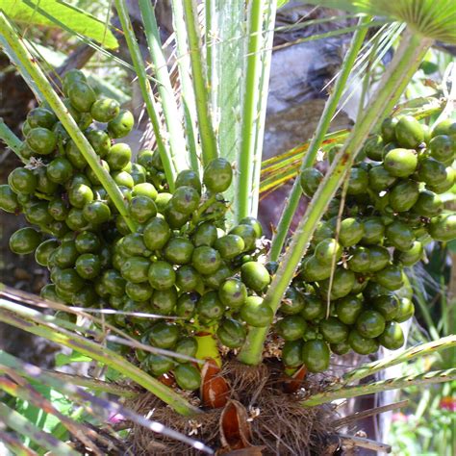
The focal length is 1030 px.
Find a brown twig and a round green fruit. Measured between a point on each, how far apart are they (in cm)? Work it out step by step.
Brown twig: at (368, 414), depth ≈ 72.5 cm
Round green fruit: at (409, 132), depth ≈ 64.2 cm
Gap in the image plane ≈ 19.1 cm
Depth gap = 72.5 - 64.2 = 8.3 cm
Distance = sqrt(gap in the image plane^2 + depth gap^2) = sqrt(19.1^2 + 8.3^2) = 20.8 cm
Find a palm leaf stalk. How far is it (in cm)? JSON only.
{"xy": [337, 176], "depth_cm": 59.3}
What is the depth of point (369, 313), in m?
0.665
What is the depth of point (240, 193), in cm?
74.5
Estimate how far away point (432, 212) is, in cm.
65.0
